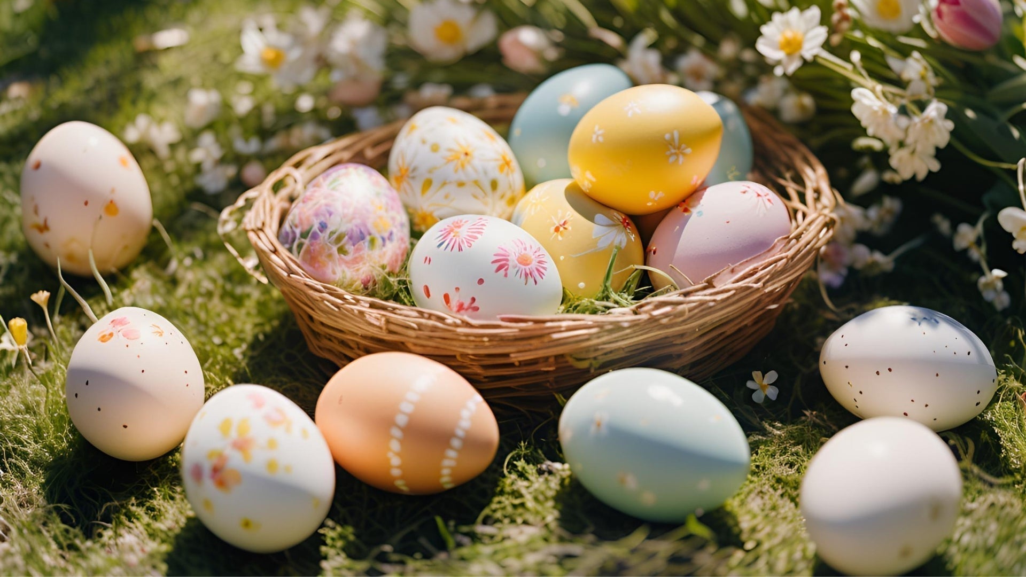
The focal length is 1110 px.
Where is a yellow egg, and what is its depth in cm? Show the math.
Pixel: (644, 148)
Edge pixels: (573, 174), (720, 121)
Apparent size = sqrt((720 - 573)**2 + (174 - 121)**2) = 156 px
Actual size ~ 5.6 cm
Depth = focal length * actual size / apparent size = 1110 * 5.6 / 156 = 39.8 cm
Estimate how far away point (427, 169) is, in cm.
41.4
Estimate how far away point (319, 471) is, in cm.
33.4
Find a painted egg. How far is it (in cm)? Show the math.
Pixel: (654, 445)
Edge pixels: (561, 416), (746, 475)
Apparent size = sqrt((746 - 561)**2 + (475 - 416)**2) = 194 px
Actual size ~ 5.8 cm
Depth = focal length * actual size / apparent size = 1110 * 5.8 / 194 = 33.2 cm
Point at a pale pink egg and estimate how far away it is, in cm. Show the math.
Pixel: (717, 233)
Edge pixels: (647, 264), (783, 203)
Apparent size = sqrt((783 - 647)**2 + (264 - 203)**2) = 149 px
Actual size ~ 5.2 cm
Depth = focal length * actual size / apparent size = 1110 * 5.2 / 149 = 38.7 cm
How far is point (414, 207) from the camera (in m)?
0.42
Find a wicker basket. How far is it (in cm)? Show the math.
Pixel: (547, 341)
Edge pixels: (229, 249), (793, 285)
Apparent size = sqrt((793 - 229)**2 + (285 - 249)**2) = 565 px
Actual size ~ 19.1 cm
Depth = focal length * actual size / apparent size = 1110 * 19.1 / 565 = 37.5 cm
